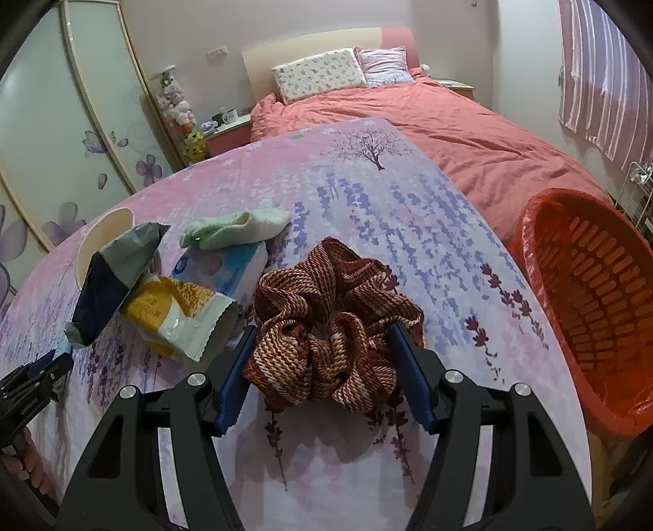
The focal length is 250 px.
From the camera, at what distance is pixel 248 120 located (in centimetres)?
161.4

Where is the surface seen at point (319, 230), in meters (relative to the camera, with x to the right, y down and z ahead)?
(-0.005, -0.028, 0.197)

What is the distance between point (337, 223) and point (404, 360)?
0.436ft

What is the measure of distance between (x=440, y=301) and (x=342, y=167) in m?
0.18

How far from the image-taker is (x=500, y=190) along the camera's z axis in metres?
0.57

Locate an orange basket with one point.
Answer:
(591, 285)

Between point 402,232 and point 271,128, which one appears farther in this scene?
point 271,128

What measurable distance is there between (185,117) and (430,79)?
2063 millimetres

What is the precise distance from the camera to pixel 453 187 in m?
0.21

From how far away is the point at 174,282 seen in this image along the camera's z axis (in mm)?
148

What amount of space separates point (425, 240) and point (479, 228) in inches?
1.94

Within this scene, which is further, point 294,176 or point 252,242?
point 294,176

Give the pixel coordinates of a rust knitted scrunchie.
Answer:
(330, 326)

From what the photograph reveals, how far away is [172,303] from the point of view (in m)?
0.14

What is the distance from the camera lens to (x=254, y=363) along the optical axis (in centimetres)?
9.1

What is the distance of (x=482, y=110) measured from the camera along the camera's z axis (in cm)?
106.4

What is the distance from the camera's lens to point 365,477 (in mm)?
86

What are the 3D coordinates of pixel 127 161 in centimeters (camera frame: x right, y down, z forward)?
(-134.4, -70.2, 119.5)

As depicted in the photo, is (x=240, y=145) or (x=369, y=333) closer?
(x=369, y=333)
